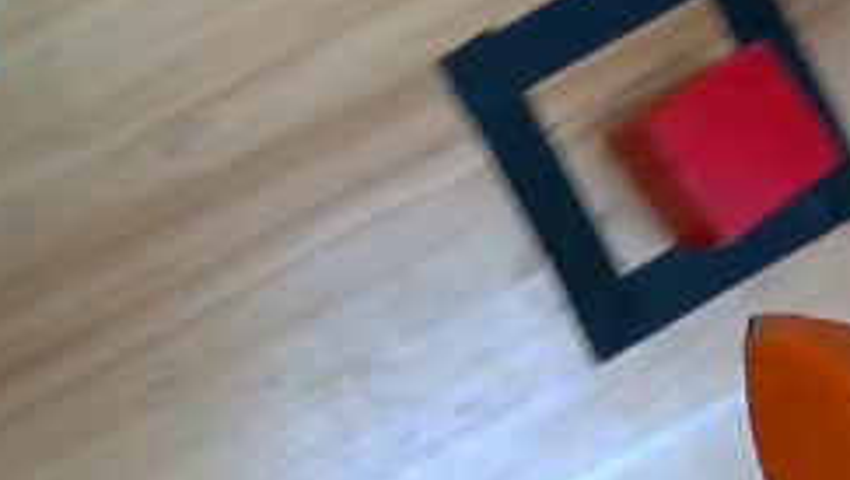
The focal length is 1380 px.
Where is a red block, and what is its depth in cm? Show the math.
Pixel: (736, 141)
Edge pixels: (686, 85), (772, 214)
Size in pixels = √((772 − 686)² + (214 − 85)²) = 155 px
True size ≈ 4.2 cm
Distance = focal length × true size ÷ size in pixels = 1380 × 4.2 ÷ 155 = 37.4 cm
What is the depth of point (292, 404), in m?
0.409
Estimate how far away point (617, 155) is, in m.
0.413
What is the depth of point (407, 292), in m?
0.411
